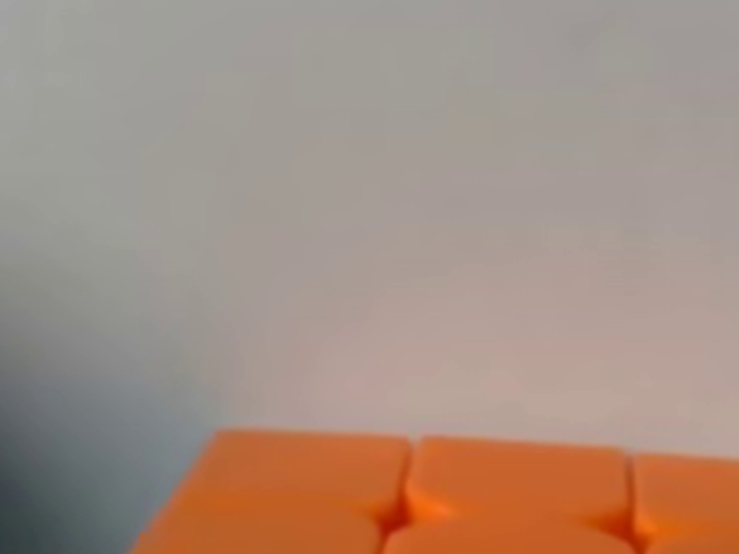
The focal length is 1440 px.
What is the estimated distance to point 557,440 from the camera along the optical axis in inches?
5.22

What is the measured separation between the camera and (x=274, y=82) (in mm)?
128

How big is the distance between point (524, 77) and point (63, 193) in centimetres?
4.3

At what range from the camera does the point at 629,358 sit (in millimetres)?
130

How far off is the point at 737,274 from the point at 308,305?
3.9 cm

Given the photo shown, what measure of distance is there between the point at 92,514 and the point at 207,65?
0.045 metres

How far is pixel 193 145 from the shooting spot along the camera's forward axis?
130 mm

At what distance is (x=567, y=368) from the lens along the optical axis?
0.429 ft

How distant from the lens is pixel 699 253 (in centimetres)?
12.7

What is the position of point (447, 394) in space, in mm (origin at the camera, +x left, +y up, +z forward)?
(-7, -11, 133)

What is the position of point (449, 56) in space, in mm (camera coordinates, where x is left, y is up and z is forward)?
(-7, 19, 125)

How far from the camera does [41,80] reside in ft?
0.428

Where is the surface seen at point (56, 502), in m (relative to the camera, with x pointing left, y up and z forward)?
(0.030, -0.022, 0.141)

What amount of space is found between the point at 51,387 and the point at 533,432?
0.045m

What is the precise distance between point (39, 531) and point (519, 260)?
0.177 ft

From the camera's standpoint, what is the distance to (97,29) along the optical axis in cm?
12.9

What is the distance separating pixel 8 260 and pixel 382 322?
3.5cm

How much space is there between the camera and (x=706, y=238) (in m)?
0.126
